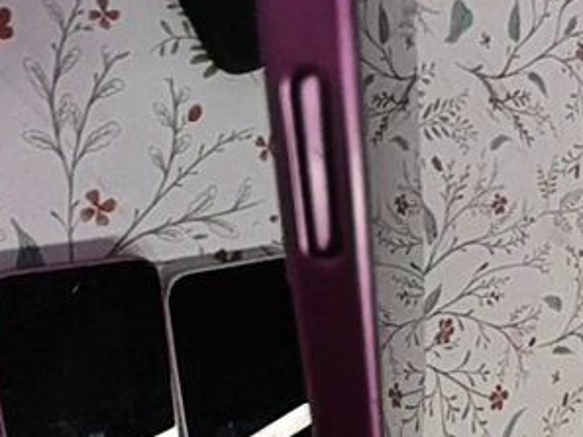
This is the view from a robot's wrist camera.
(1) Please verify whether the lens is less than 0.04 meters from the phone at (315, 144).
Options: Yes | No
Solution: No
(2) Give me the range from the camera to point (22, 93).
Options: 1.027 meters | 0.230 meters | 0.486 meters
Solution: 0.230 meters
(3) Give the depth of point (530, 34) relative to the camera.
Options: 0.101 meters | 0.262 meters | 0.163 meters | 0.421 meters
Solution: 0.421 meters
(4) How far does the camera sit from point (183, 73)?
Options: 0.270 meters | 0.518 meters
Solution: 0.270 meters
(5) Depth estimate for point (99, 265), please.
Options: 0.240 meters | 0.774 meters | 0.431 meters
Solution: 0.240 meters
(6) Which is the far one, point (448, 93) or point (301, 285)?
Options: point (448, 93) | point (301, 285)
Solution: point (448, 93)
(7) Find the distance between the phone at (315, 144) and point (22, 93).
Options: 0.093 meters | 0.203 meters
Solution: 0.203 meters
(8) How far back from the lens is point (59, 153)?
Options: 0.143 meters | 0.240 meters
Solution: 0.240 meters
